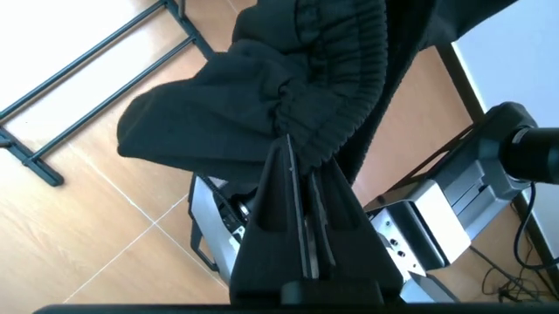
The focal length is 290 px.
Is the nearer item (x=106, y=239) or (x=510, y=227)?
(x=106, y=239)

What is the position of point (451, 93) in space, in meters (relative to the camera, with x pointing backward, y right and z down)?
(-1.648, 1.034, -0.374)

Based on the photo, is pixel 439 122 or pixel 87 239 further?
pixel 439 122

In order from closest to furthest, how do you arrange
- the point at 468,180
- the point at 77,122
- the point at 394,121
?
the point at 468,180 → the point at 77,122 → the point at 394,121

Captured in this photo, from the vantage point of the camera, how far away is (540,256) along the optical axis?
1.953 meters

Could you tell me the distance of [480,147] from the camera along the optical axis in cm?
45.9

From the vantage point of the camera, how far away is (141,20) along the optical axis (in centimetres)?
112.9

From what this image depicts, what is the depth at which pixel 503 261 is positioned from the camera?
186.5 cm

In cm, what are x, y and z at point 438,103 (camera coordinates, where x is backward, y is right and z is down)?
(-162.5, 94.2, -31.3)

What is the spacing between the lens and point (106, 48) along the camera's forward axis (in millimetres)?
1108

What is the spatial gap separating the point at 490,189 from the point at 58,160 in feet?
4.451

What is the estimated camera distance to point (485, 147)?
0.458 m

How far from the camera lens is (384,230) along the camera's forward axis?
0.462 meters

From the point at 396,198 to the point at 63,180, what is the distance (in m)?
1.215

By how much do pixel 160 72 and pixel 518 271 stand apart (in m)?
2.507

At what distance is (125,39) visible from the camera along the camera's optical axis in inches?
44.18

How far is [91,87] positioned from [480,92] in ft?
6.221

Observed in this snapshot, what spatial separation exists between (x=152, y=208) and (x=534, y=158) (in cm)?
123.4

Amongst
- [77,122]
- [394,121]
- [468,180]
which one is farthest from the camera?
[394,121]

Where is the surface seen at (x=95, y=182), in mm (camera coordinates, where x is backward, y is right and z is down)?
(-1146, -722, 102)

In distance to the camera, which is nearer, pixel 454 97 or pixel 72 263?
pixel 72 263

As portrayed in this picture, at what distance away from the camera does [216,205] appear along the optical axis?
1101 mm

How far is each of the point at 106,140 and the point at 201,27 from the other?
0.604m
